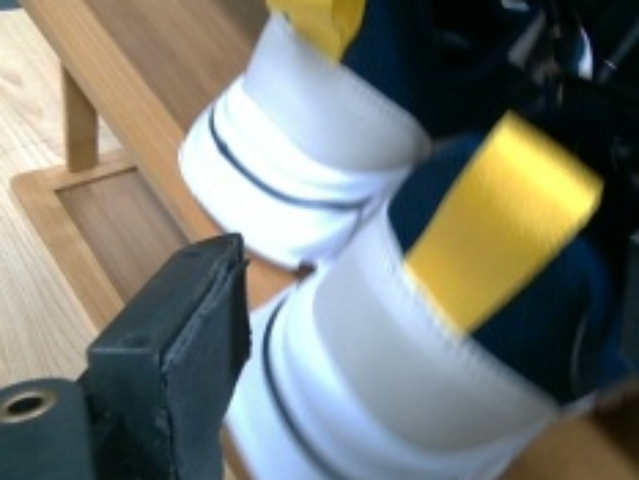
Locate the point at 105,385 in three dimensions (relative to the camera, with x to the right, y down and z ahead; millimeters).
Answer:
(-23, 16, 69)

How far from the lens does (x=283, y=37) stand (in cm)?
18.5

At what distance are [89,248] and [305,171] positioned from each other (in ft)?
0.859

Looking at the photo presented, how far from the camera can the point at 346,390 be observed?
0.474 feet

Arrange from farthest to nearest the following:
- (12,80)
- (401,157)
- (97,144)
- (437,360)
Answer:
(12,80) → (97,144) → (401,157) → (437,360)

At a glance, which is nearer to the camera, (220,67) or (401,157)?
(401,157)

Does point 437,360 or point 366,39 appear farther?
point 366,39

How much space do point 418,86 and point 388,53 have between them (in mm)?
14

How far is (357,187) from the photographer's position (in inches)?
7.89

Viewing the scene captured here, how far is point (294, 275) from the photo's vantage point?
0.687ft

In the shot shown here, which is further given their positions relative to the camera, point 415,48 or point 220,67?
point 220,67

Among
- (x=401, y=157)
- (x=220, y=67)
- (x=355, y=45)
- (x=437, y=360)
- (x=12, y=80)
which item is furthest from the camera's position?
(x=12, y=80)

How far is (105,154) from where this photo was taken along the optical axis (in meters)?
0.456

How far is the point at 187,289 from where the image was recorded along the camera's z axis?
82mm

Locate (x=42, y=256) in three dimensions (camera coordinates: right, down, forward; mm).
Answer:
(-175, 10, 402)

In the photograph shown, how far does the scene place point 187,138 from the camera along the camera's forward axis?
0.719 feet

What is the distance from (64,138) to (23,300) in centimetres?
11.2

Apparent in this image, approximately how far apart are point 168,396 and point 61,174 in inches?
16.08

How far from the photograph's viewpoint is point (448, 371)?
0.416 feet

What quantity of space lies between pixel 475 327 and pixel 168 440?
0.072 m

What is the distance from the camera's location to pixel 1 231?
0.406 m

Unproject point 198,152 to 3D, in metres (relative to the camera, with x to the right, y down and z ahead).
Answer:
(-0.041, -0.030, 0.210)

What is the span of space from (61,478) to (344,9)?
5.66 inches
